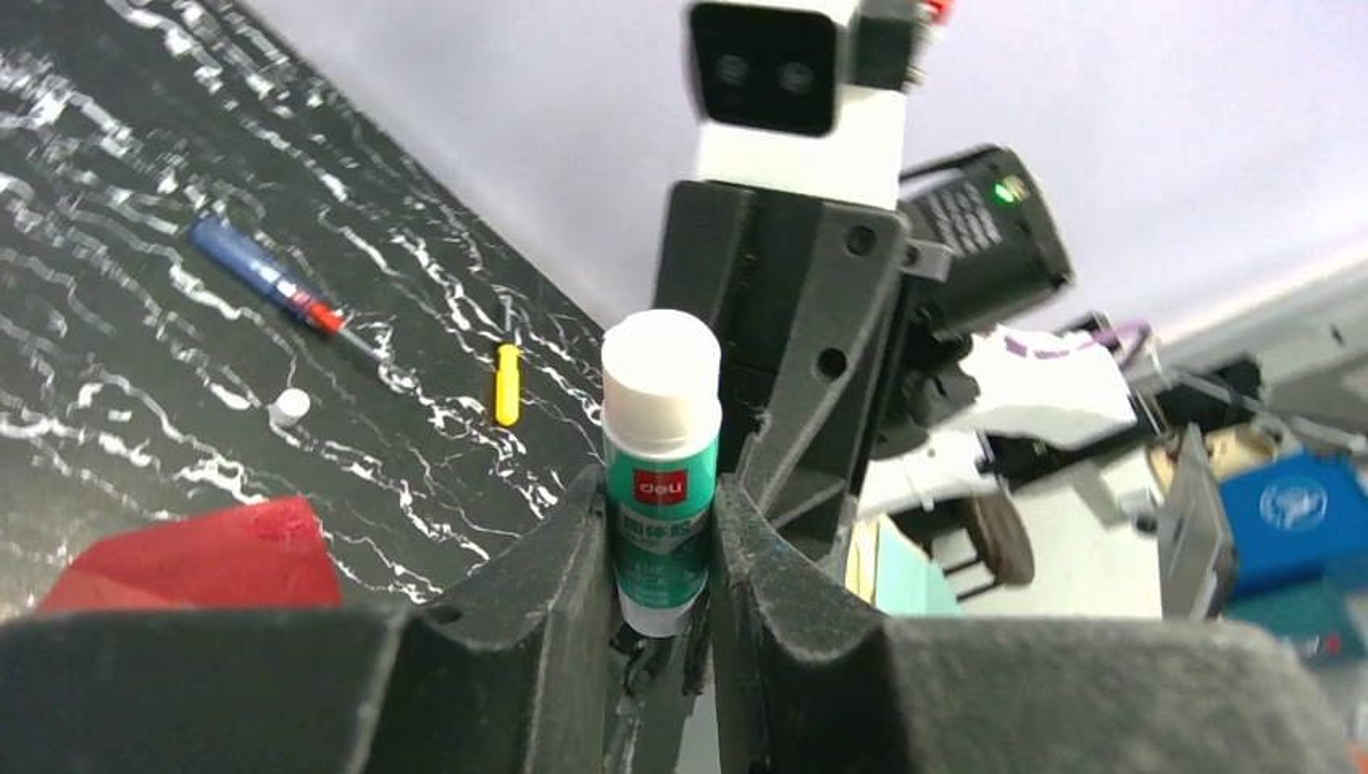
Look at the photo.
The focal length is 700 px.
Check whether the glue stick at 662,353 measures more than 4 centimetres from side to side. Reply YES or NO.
NO

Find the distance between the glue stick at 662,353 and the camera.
10.1 centimetres

